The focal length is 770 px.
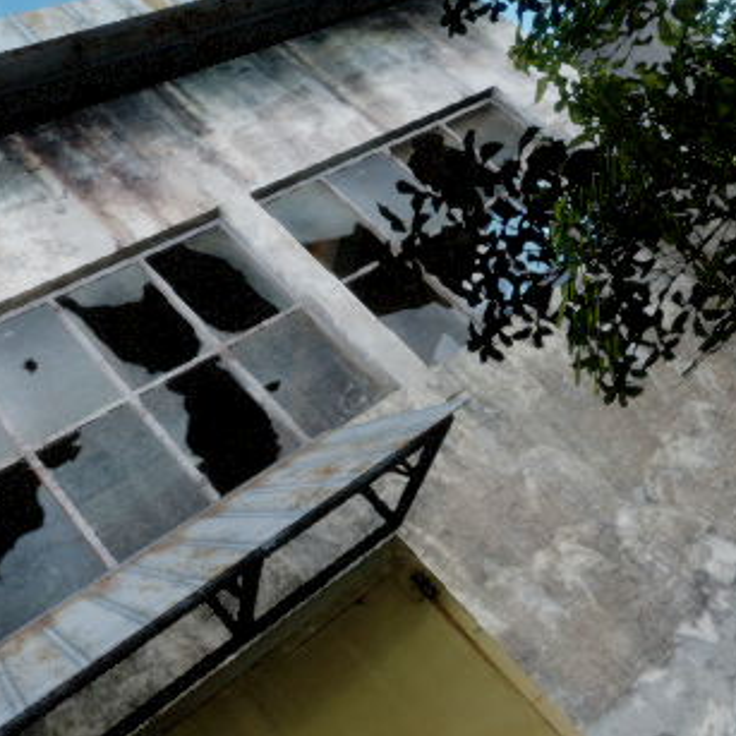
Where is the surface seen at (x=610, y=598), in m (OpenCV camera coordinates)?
(1.83, 1.77, 5.79)

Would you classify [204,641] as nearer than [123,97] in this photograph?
Yes

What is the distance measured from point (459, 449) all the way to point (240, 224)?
10.1ft

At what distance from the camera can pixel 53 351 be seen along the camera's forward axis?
410 inches

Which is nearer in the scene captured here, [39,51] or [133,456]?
[39,51]

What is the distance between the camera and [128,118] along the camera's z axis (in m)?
8.16

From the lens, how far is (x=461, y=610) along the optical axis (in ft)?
17.9

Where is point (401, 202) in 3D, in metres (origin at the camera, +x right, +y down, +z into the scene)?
(0.53, -2.75, 13.47)

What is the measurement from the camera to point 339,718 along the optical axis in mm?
4826

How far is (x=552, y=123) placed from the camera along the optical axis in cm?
951

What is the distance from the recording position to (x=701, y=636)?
5.73 m

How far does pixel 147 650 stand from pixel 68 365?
6.85m

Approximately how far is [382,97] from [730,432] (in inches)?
207

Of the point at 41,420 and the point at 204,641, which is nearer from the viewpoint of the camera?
the point at 204,641

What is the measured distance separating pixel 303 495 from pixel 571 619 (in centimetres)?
254

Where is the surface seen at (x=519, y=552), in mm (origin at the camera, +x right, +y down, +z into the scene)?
(1156, 1446, 5878)

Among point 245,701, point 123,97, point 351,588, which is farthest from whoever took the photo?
point 123,97

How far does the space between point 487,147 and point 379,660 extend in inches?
132

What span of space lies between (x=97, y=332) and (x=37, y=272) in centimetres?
421

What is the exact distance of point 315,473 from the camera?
4776mm

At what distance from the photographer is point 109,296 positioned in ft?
34.3

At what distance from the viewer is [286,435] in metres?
14.0

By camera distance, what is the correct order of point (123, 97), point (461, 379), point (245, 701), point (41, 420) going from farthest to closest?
point (41, 420), point (123, 97), point (461, 379), point (245, 701)
